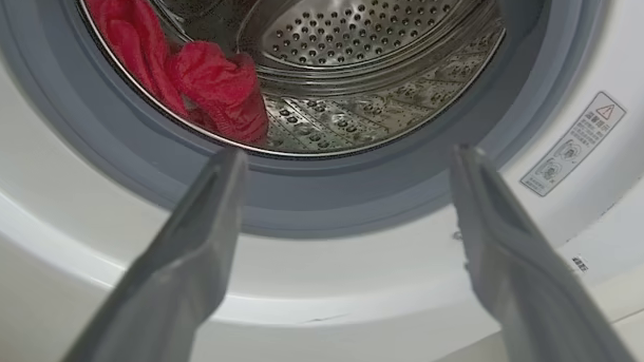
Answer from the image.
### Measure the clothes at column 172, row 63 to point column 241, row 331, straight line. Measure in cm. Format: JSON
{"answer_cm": 24}

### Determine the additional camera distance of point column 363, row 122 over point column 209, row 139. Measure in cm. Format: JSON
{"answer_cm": 23}

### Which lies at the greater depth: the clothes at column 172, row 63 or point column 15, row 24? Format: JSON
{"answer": "clothes at column 172, row 63"}

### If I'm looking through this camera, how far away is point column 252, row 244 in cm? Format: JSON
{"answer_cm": 40}

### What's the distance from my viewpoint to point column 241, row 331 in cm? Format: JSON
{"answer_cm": 44}

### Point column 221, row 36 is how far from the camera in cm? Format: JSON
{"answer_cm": 69}

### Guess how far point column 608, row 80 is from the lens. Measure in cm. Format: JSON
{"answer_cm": 30}

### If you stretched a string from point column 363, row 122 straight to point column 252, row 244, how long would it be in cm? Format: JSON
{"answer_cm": 31}

